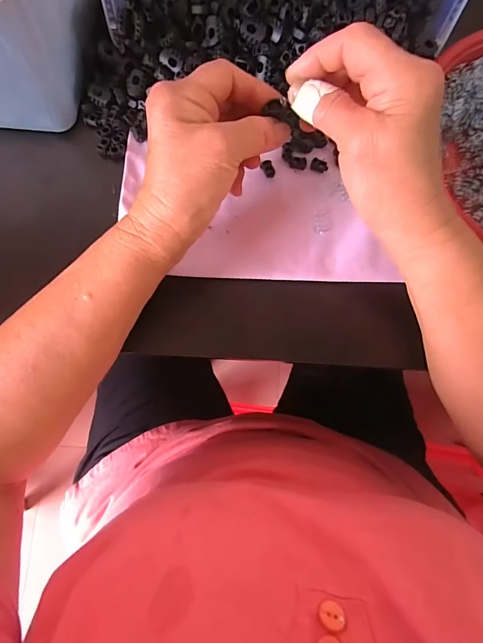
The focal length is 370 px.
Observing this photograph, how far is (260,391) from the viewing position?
1015 millimetres

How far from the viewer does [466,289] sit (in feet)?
0.754

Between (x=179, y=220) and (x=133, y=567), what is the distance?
7.54 inches

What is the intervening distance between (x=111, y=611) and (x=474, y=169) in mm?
407

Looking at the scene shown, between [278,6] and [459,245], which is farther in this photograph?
[278,6]

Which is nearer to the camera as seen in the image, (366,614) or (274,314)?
(366,614)

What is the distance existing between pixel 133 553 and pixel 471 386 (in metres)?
0.231

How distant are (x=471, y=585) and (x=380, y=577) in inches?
1.72

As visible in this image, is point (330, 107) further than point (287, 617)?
Yes

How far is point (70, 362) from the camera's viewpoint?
0.236 meters

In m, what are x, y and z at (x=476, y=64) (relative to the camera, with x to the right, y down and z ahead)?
(0.210, -0.232, 0.332)

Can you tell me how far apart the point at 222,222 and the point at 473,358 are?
0.688 feet

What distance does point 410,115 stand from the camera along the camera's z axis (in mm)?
190

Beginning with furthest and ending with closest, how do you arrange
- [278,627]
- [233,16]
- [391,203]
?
[233,16], [391,203], [278,627]

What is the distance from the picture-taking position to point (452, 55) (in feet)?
1.099

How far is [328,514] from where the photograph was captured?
224mm

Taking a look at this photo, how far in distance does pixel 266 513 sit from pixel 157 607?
0.243 feet

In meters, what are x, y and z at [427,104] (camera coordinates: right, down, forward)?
(0.096, -0.113, 0.191)

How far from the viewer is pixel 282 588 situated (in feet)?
0.644

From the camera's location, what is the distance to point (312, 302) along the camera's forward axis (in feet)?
0.998

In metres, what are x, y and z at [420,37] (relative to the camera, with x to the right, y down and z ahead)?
(0.157, -0.252, 0.323)

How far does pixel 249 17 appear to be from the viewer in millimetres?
296

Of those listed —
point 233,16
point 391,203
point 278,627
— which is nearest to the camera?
point 278,627
